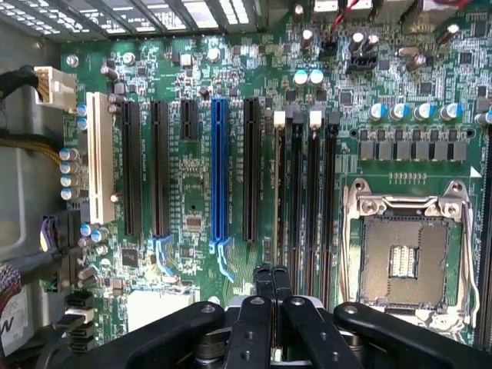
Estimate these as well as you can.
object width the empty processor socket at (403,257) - 4.6 cm
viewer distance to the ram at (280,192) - 19.1 cm
